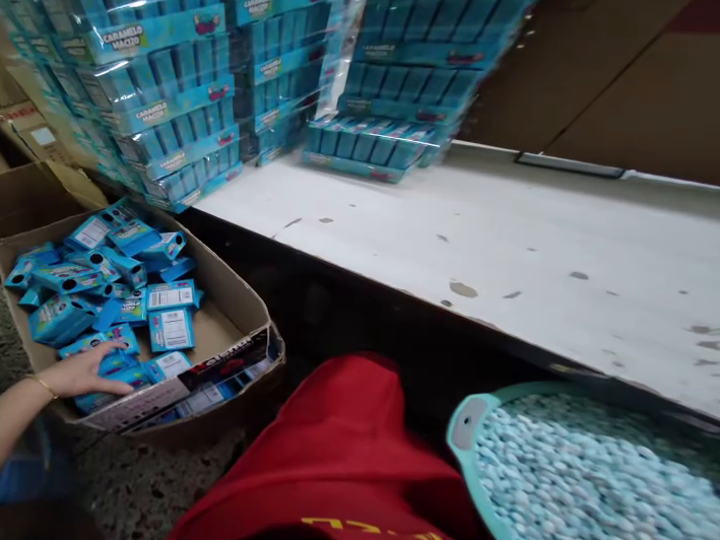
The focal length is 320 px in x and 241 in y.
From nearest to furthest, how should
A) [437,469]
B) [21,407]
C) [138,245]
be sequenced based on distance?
1. [21,407]
2. [437,469]
3. [138,245]

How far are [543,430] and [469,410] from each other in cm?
7.5

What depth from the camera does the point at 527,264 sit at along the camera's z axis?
1.899 feet

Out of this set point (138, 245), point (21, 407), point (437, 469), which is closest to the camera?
point (21, 407)

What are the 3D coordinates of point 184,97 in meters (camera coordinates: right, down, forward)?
(-0.236, -0.332, 0.401)

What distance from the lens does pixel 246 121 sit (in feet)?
1.864

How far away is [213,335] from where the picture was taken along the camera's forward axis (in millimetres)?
556

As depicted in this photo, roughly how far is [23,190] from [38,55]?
82.9 cm

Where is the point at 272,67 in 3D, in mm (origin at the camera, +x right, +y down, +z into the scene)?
(-138, -445, 520)

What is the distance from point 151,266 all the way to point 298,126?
0.513 m

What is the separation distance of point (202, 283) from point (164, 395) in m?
0.293

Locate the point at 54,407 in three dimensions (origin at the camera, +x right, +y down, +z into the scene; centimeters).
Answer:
(-35.4, 23.0, 27.5)

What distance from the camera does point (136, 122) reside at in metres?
0.349

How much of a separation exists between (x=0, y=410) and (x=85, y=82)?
514 millimetres

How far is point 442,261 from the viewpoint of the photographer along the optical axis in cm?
55.4

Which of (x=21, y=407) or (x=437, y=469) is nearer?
(x=21, y=407)

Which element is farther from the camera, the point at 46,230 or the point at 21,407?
the point at 46,230

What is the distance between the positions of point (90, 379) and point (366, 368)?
1.318ft

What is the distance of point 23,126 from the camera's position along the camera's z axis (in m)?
1.118

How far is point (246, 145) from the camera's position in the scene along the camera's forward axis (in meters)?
0.613

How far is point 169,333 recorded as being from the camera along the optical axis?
0.491 metres

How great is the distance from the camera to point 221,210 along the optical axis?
1.812 ft
